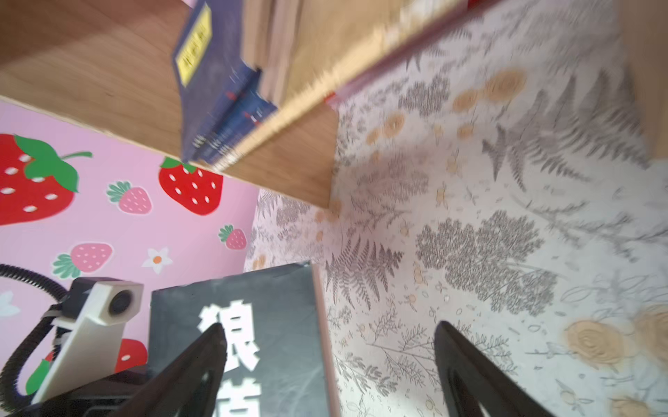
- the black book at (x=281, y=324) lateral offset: Left: 3 cm.
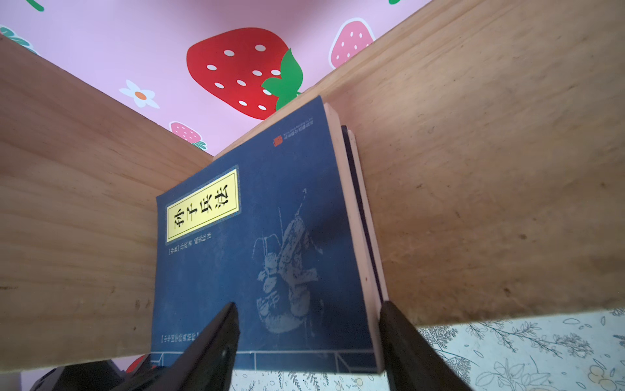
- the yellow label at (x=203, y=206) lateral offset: Left: 8 cm.
